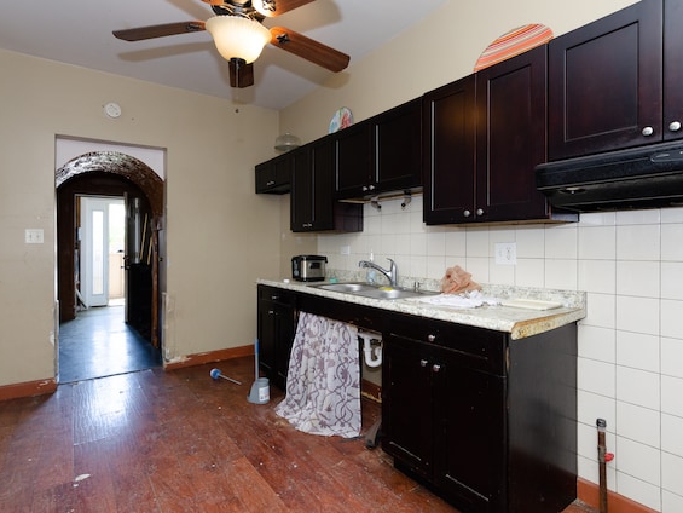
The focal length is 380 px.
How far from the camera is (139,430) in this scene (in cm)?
247

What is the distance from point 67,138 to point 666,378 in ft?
14.7

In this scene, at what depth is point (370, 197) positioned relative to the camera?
9.37ft

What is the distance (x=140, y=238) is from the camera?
5.30 metres

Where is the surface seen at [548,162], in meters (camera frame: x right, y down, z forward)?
(0.88, -0.40, 1.62)

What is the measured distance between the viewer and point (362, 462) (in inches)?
83.3

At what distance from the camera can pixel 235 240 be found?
4108 millimetres

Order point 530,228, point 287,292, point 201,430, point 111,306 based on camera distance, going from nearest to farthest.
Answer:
1. point 530,228
2. point 201,430
3. point 287,292
4. point 111,306

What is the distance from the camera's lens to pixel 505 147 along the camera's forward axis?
180 cm

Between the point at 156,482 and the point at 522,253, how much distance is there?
2287 millimetres

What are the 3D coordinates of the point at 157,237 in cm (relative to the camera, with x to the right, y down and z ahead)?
(-210, -22, 424)

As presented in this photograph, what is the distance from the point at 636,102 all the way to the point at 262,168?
3284mm

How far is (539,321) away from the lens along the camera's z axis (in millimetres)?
1585

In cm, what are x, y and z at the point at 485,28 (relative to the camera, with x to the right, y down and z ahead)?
(85, -134, 223)

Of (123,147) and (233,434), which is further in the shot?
(123,147)

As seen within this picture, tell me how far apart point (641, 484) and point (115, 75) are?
4683mm

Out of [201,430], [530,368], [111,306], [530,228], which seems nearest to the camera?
[530,368]

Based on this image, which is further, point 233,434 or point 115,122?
point 115,122

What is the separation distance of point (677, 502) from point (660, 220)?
1.17 meters

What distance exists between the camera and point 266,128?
4.31m

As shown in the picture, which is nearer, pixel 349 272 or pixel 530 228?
pixel 530 228

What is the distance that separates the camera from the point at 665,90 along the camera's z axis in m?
1.32

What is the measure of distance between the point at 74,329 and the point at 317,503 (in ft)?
17.2
